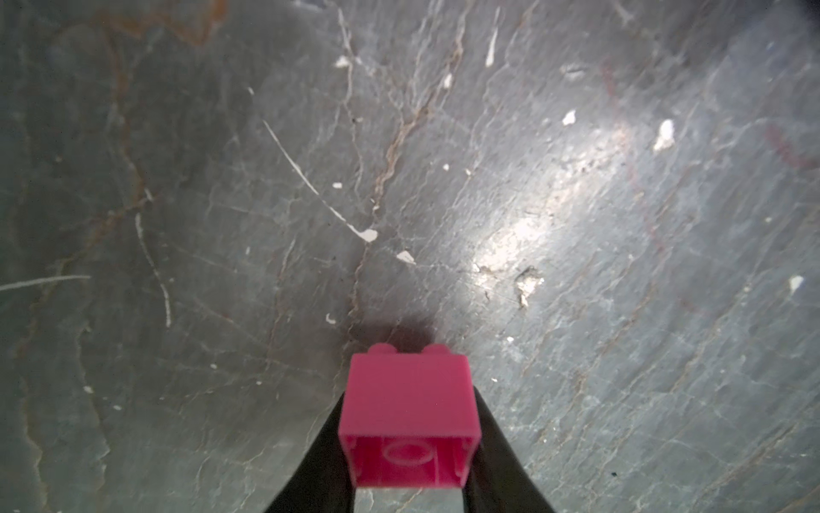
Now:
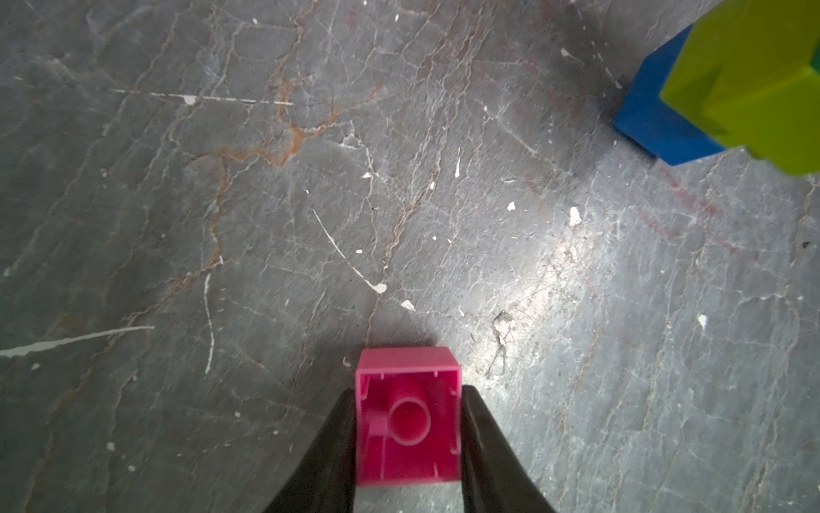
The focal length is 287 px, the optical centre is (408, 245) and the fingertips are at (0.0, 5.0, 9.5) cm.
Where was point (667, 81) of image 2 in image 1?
out of view
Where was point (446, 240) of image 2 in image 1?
[463, 171]
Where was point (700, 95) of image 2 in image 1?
out of view
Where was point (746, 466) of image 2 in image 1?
[772, 425]
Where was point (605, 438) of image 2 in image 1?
[624, 398]
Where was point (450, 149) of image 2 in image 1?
[483, 11]
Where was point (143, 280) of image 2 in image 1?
[54, 220]
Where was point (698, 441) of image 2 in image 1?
[729, 404]
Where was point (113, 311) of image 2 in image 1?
[33, 257]
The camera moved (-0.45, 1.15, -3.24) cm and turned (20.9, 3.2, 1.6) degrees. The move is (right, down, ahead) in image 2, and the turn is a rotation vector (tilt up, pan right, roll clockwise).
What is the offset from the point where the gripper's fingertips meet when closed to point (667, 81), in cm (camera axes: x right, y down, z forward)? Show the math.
Match in image 1: out of view, so can't triangulate
Depth ≈ 9.6 cm
Right of the camera ≈ 8.6 cm
Down from the camera ≈ -5.1 cm
Offset = (right, down, depth) − fingertips = (8.6, -5.1, 9.6) − (0.0, 5.0, 9.5) = (8.6, -10.1, 0.1) cm
Between the fingers? no
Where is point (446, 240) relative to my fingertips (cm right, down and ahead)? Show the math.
Match in image 1: (463, 171)
Lens distortion: small
Corrected for the turn = (463, 171) rotated by (-20.9, -3.2, -1.6) degrees = (445, 276)
Parallax in y = 276 − 240 = 36 px
Pixels from centre = 276 − 245 = 31 px
Depth = (focal length × move down − pixels from centre × move ahead) ÷ parallax = (287 × 1.15 − 31 × (-3.24)) ÷ 36 = (330.05 − (-100.44)) ÷ 36 = 430.49 ÷ 36 = 12.0 cm
Right of the camera = (x − centre x) × depth ÷ focal length = (446 − 408) × 12.0 ÷ 287 = 1.6 cm
Down from the camera = (y − centre y) × depth ÷ focal length = (240 − 245) × 12.0 ÷ 287 = -0.2 cm
Offset = (right, down, depth) − fingertips = (1.6, -0.2, 12.0) − (0.0, 5.0, 9.5) = (1.6, -5.2, 2.5) cm
Between the fingers? no
